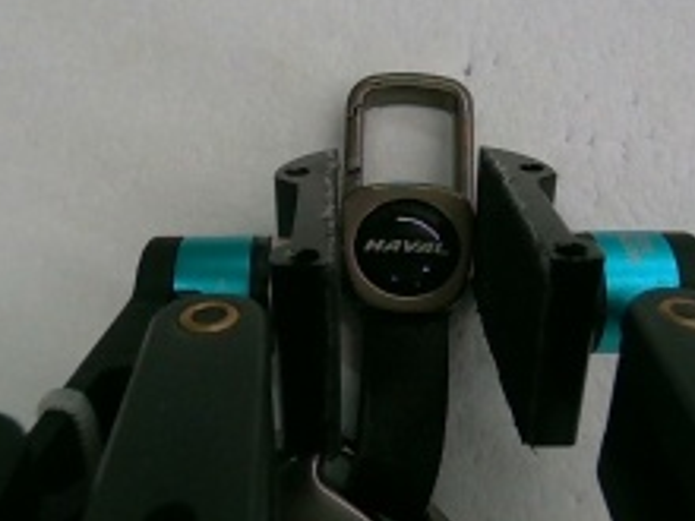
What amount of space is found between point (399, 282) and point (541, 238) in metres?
0.03

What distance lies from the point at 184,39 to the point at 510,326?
0.262 feet

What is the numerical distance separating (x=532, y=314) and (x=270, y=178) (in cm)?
5.5

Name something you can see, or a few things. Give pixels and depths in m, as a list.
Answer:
- black strap key fob (405,247): 0.098 m

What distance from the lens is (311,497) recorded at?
8.4 cm

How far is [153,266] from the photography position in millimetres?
86

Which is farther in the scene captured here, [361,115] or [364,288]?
[361,115]

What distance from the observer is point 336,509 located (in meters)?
0.08

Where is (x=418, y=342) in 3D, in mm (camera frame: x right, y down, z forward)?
(10, 11, 96)

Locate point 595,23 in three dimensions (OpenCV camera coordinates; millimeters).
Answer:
(47, -45, 127)

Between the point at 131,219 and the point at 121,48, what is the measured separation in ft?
0.11

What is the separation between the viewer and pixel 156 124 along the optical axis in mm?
120

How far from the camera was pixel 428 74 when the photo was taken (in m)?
0.12

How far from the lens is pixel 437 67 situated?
0.12 m

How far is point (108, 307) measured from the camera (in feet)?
0.36

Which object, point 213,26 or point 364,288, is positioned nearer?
point 364,288

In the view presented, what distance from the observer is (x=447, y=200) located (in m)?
0.10
